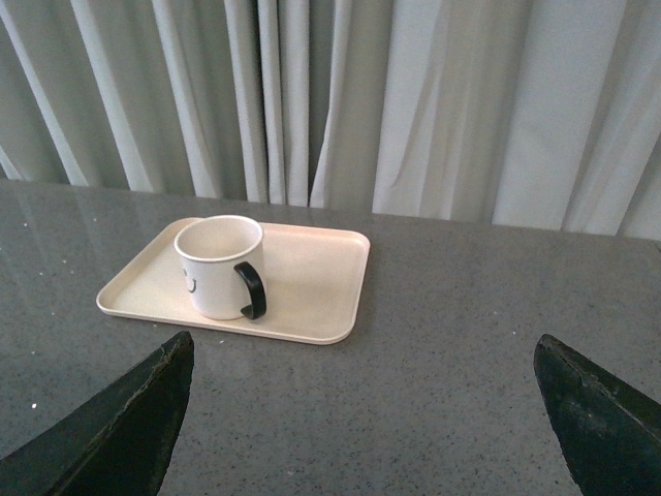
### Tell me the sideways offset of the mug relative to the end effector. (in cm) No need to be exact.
left by 12

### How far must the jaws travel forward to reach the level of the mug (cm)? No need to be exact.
27

